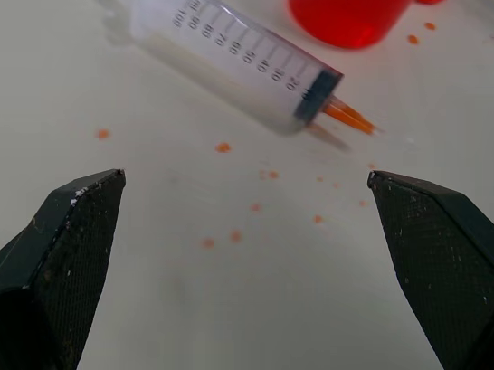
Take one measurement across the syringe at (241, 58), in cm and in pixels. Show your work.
Physical size ≈ 4.6 cm
Opposite edges: (219, 94), (262, 26)
Size in the image = √((262 - 219)² + (94 - 26)²) = 80 px
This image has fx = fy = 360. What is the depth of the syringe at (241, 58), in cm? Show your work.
Distance from the camera = focal length · physical size / size in the image = 360 · 4.6 / 80 = 20.7 cm
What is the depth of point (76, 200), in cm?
7.2
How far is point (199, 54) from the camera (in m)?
0.213
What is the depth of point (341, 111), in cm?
20.7
